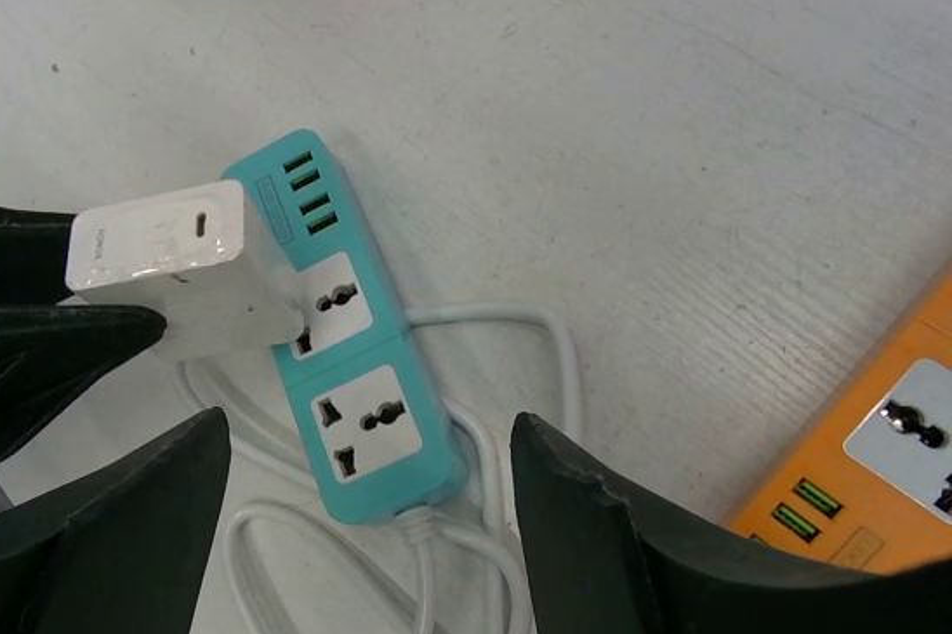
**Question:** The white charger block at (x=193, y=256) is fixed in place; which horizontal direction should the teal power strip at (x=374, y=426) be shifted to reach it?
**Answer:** left

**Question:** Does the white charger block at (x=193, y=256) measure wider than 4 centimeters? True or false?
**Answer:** true

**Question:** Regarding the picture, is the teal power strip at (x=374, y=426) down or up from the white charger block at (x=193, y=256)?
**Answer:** down

